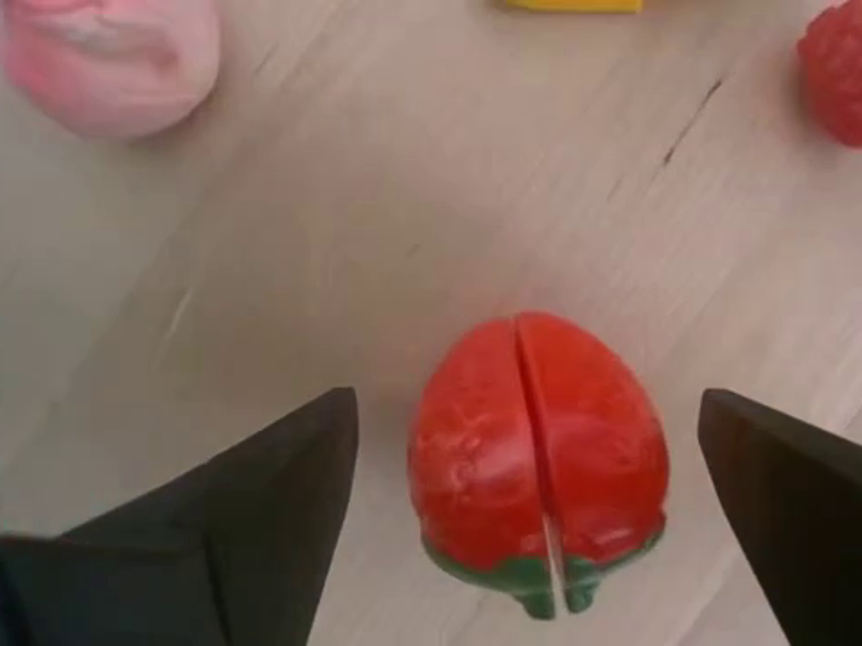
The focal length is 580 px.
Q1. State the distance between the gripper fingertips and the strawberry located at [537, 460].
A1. About 2.5 cm

